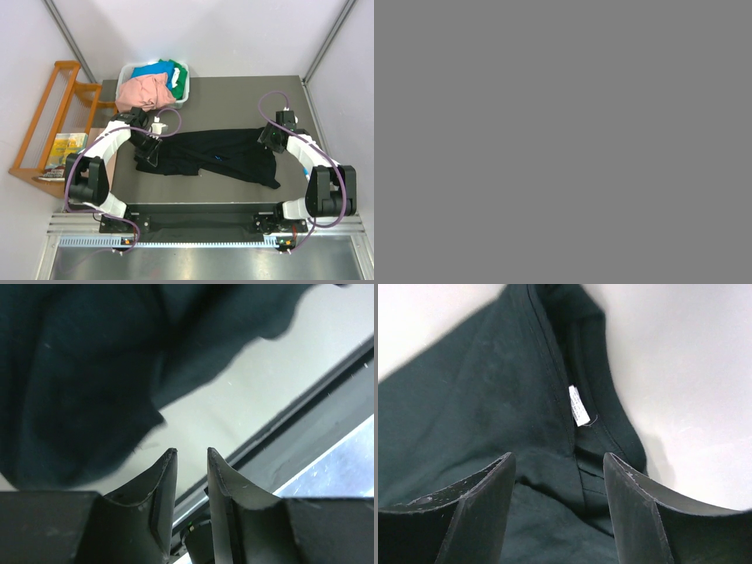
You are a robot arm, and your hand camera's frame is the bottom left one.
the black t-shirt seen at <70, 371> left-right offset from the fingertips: Left 90 millimeters.
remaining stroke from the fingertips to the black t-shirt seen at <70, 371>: 55 millimeters.
